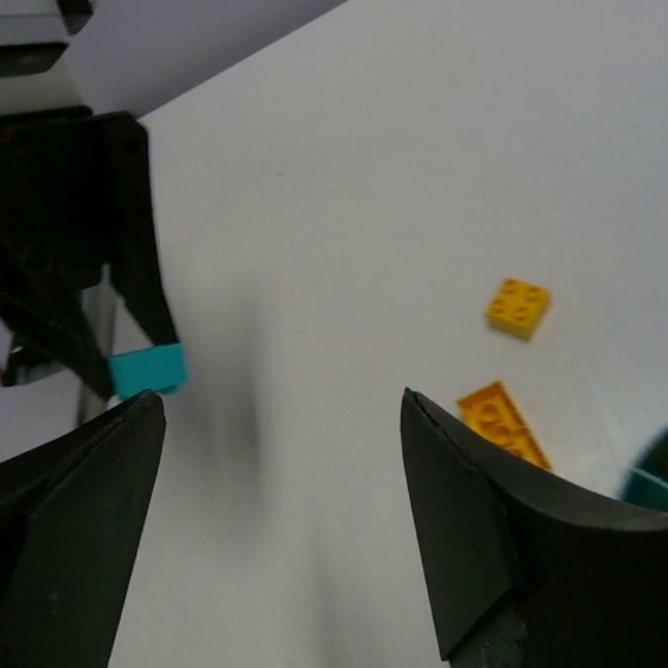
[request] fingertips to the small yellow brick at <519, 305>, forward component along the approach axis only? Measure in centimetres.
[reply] 16.5 cm
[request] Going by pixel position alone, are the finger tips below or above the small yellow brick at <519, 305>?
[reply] below
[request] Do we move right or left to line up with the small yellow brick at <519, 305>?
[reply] right
